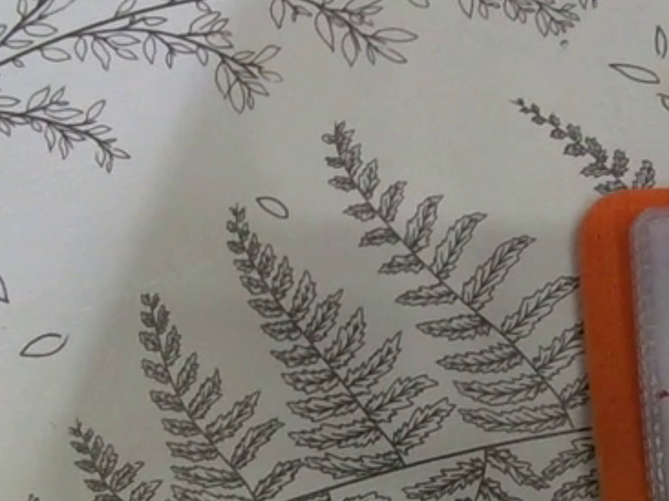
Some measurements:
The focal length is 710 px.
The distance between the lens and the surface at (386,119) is 11.0 cm.
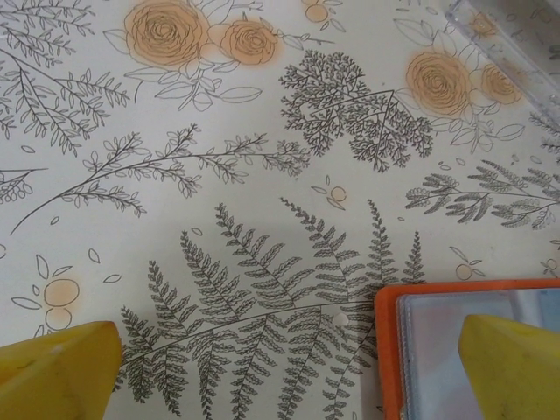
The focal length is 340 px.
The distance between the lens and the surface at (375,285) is 15.8 cm.
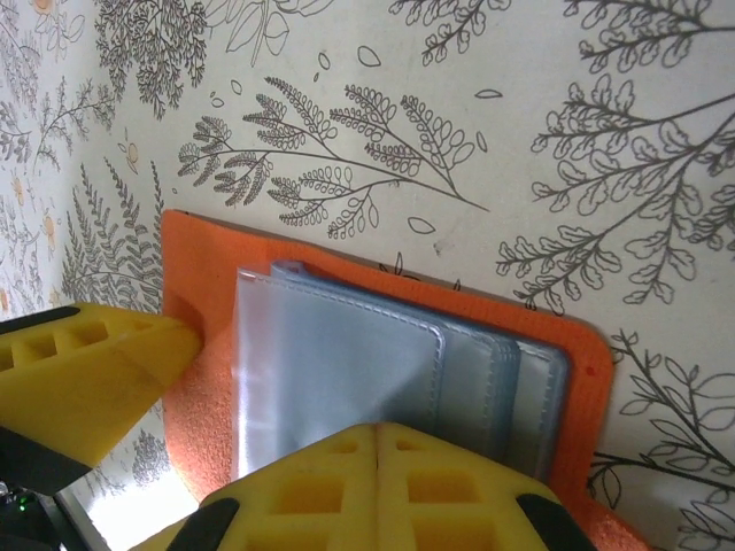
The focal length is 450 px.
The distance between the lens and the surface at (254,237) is 12.4 cm.
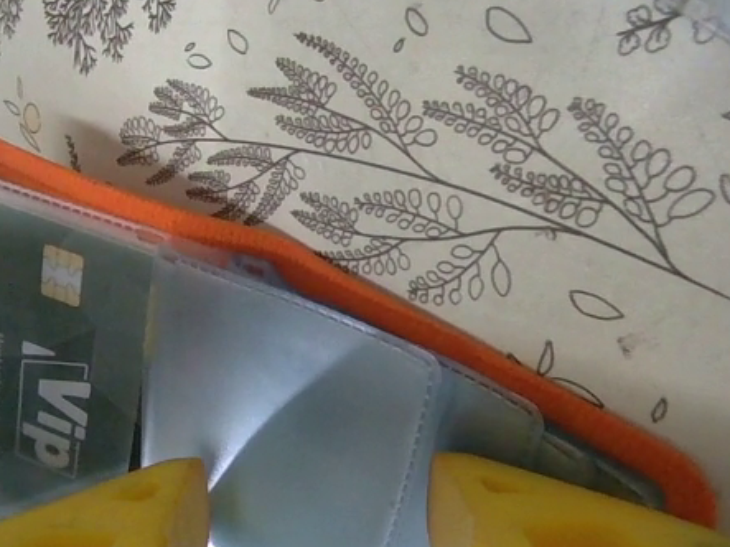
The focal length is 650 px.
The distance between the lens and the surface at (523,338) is 9.0 cm.
